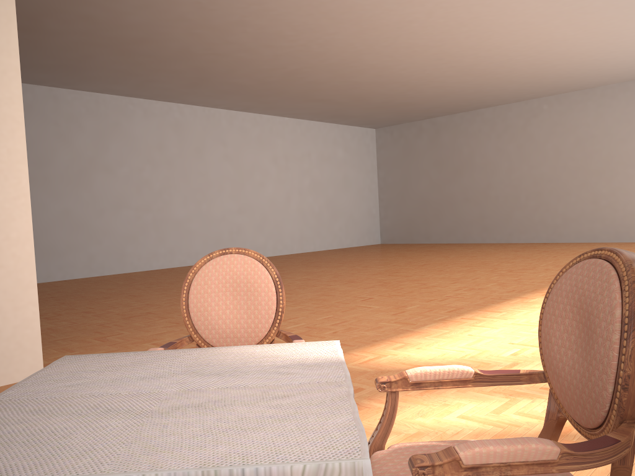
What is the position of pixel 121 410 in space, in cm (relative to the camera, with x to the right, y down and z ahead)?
(-38, 32, 105)

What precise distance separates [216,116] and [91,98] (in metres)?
3.27

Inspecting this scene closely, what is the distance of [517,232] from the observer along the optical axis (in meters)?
15.8

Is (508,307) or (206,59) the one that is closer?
(508,307)

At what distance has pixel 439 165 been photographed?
17.4 m

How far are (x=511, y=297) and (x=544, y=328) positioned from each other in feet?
17.2

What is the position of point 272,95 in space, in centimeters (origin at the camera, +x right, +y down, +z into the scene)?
(-108, -357, 1317)

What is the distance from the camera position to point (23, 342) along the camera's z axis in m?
3.83

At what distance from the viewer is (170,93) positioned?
1245cm

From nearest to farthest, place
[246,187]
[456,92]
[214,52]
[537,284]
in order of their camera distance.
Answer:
[537,284] < [214,52] < [456,92] < [246,187]

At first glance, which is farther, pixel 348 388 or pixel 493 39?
pixel 493 39

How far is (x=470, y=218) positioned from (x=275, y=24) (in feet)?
33.8

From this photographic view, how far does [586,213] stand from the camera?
14.5 metres

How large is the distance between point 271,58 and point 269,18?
79.1 inches

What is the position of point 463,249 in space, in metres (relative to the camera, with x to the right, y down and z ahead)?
(3.83, 0.13, 14.42)

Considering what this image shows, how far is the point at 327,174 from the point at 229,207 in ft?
13.2

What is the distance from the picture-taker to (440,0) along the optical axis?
7.76 metres

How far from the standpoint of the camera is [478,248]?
1459 cm

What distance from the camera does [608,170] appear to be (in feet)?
46.2

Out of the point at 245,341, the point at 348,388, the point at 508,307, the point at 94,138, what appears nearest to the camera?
the point at 348,388

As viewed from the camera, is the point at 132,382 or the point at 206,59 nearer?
the point at 132,382

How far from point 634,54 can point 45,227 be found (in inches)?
492

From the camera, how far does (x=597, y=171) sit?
46.7 ft
